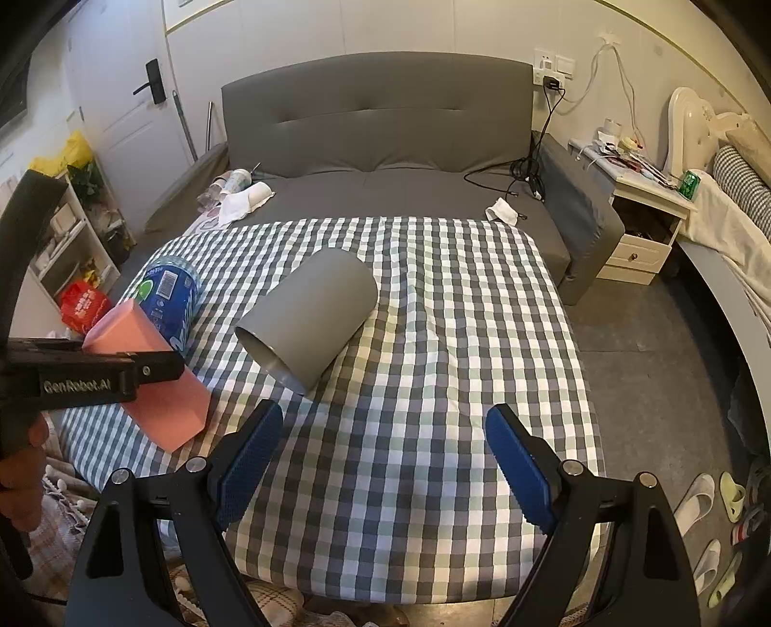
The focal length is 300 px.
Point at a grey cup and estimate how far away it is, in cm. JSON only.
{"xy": [301, 325], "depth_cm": 18.5}
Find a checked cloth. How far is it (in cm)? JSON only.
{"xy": [384, 497], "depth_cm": 16.9}
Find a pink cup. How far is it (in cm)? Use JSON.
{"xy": [169, 410], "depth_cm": 16.4}
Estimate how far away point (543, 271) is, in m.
0.293
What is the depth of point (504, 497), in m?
0.161
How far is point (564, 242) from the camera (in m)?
0.692
